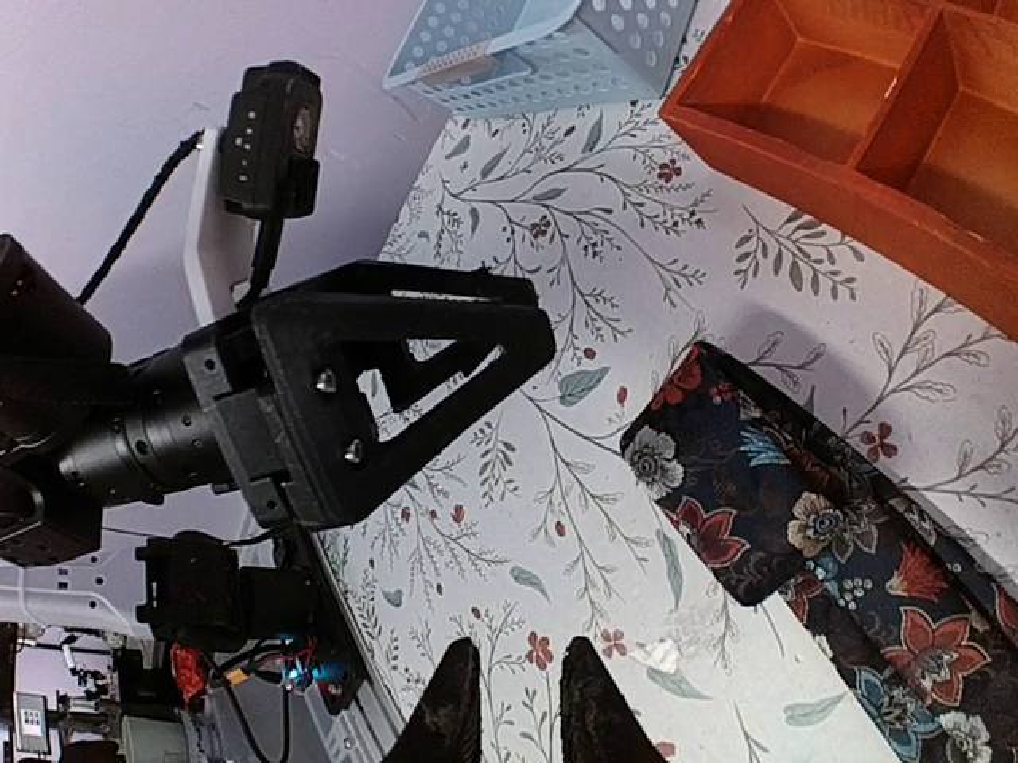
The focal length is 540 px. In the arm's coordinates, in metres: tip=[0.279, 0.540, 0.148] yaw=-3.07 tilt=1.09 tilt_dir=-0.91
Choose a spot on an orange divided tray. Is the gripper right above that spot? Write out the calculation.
Orange divided tray: pixel (812, 110)
Going straight down, the gripper lands at: (771, 601)
Gap right in the picture ≈ 0.070 m
Gap up in the picture ≈ 0.193 m
Picture right, in the arm's axes = (cos(yaw), sin(yaw)) = (cos(-3.07), sin(-3.07)) = (-0.997, -0.072)
Picture up, in the arm's axes = (-sin(yaw), cos(yaw)) = (0.072, -0.997)
Move = gap right · picture right + gap up · picture up = 0.070 · (-0.997, -0.072) + 0.193 · (0.072, -0.997) = (-0.056, -0.197) m
Goal = tip + move = (0.279, 0.540) + (-0.056, -0.197) = (0.223, 0.343) m
Length of the move = √((-0.056)² + (-0.197)²) = 0.205 m
Lined up (within 0.02 m)? 0.205 ≥ 0.02, so no
